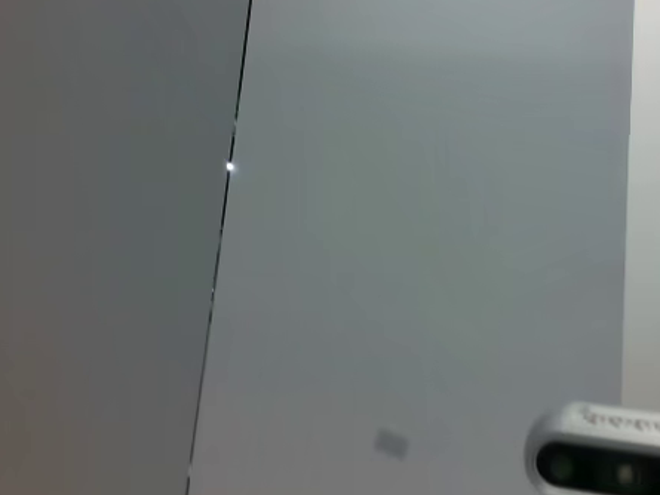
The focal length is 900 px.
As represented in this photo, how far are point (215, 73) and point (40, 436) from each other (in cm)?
40.8

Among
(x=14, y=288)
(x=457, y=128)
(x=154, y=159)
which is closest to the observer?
(x=14, y=288)

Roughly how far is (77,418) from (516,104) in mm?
505

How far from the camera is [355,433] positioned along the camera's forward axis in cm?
87.0

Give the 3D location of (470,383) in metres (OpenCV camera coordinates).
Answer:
(0.131, 0.127, 0.855)

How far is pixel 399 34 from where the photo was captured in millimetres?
934

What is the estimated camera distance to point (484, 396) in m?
0.850

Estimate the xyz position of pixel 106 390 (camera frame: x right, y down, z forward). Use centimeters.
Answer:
(-18.0, 11.5, 73.3)

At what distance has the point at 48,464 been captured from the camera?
0.662m

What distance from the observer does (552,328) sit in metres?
0.848

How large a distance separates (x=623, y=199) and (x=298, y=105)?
1.104 feet

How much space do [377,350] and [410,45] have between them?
31.6 centimetres

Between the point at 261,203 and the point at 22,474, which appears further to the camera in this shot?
the point at 261,203

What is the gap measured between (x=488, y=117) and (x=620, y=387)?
0.283 m

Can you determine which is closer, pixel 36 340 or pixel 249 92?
pixel 36 340

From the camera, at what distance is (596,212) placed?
85.9cm

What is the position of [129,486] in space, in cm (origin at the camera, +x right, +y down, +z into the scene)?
(-17.0, 20.4, 78.0)

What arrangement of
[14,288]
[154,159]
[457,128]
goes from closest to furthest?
[14,288] < [154,159] < [457,128]

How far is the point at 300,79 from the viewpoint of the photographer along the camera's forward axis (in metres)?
0.949

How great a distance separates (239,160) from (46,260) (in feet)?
1.099

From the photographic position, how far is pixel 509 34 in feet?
2.979

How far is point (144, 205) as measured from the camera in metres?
0.776
